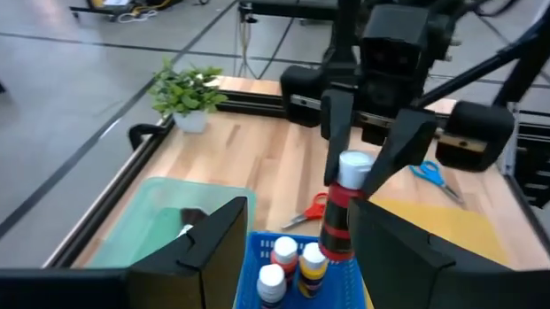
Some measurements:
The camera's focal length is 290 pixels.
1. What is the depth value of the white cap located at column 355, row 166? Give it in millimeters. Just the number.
213
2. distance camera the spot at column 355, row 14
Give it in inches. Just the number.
21.3
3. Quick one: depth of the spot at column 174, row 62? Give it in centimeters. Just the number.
295.5
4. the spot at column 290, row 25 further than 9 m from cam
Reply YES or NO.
NO.
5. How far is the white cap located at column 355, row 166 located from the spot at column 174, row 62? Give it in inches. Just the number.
122.2
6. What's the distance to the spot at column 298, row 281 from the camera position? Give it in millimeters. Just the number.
394
